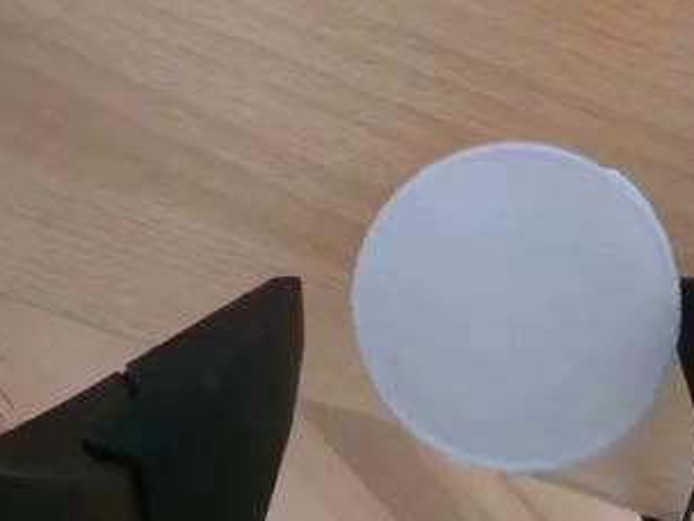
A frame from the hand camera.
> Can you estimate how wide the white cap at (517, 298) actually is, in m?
0.044
